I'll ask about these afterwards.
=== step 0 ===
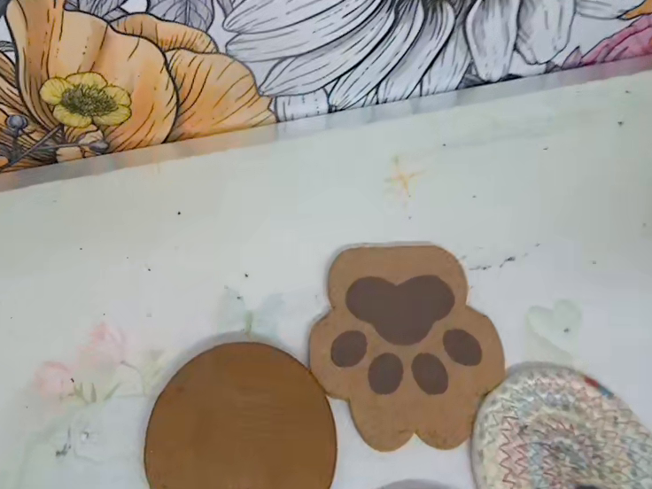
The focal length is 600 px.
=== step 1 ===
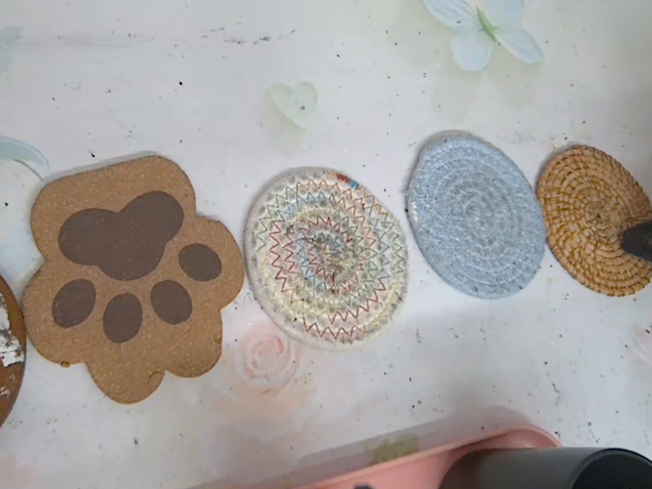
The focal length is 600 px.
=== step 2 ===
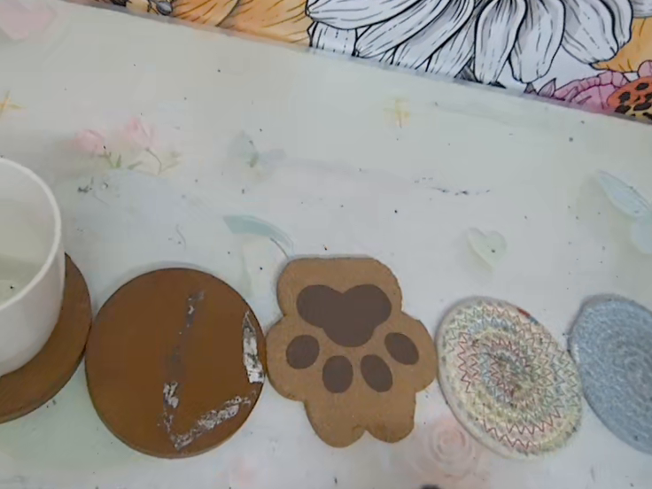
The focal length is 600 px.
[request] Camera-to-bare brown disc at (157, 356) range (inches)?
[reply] ~14.1 inches
